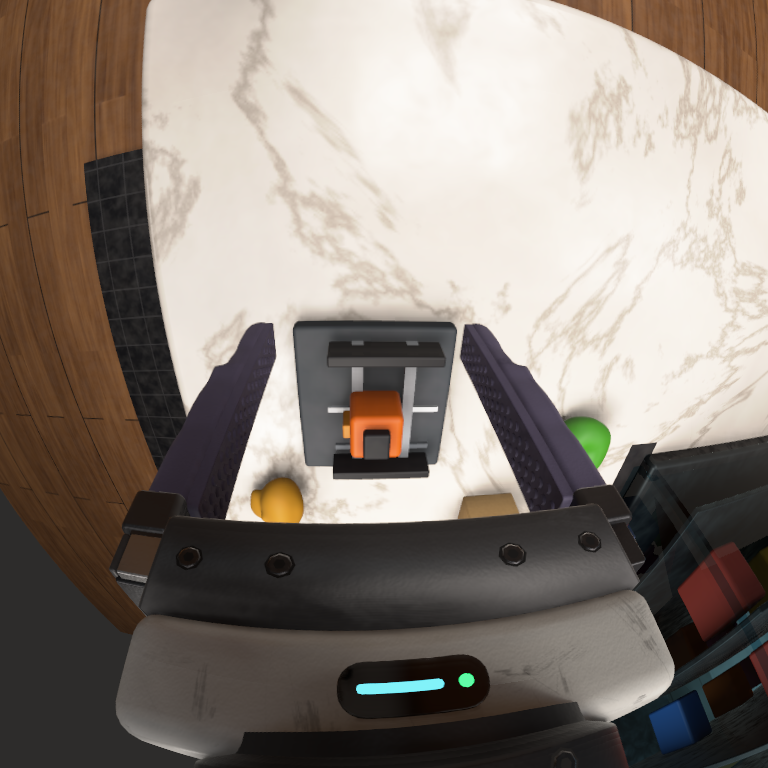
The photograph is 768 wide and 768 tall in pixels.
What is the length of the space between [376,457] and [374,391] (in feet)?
0.223

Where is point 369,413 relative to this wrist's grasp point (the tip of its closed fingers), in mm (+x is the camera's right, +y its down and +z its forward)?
(-7, 46, 192)

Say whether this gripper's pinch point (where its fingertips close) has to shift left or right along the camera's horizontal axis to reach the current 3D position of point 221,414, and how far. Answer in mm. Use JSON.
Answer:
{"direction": "left", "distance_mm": 39}

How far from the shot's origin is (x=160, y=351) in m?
1.398

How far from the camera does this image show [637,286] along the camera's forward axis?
1.241ft

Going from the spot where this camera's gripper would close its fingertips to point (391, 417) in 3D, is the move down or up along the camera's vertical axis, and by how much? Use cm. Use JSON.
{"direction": "down", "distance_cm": 4.9}

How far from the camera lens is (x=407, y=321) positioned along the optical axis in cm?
38.1

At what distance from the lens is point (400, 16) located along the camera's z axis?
0.231 meters

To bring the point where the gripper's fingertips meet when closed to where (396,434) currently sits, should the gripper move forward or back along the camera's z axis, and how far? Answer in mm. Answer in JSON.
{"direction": "forward", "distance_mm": 196}

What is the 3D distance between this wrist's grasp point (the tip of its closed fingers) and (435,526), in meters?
0.114

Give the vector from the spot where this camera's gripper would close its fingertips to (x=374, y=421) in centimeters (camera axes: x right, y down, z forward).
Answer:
(-0.2, 5.3, 18.7)

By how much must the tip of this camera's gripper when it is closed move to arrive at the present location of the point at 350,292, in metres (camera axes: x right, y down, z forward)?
(-0.026, -0.068, 0.200)

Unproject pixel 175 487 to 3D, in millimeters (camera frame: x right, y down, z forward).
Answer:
(-47, 23, 78)

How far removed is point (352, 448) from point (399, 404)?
2.43 inches

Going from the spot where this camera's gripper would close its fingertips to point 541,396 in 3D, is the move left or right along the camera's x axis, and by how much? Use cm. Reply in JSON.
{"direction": "right", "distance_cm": 5.6}

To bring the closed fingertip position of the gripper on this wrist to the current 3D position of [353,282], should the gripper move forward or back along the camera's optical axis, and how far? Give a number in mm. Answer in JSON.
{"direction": "forward", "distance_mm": 195}

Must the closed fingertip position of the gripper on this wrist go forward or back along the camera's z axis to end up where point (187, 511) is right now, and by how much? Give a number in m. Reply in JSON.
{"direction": "back", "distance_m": 0.092}

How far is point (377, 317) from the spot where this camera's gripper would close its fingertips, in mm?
221

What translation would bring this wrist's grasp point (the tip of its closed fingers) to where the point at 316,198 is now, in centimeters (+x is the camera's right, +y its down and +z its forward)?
(-5.3, -14.5, 15.1)

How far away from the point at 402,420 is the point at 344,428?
0.057m
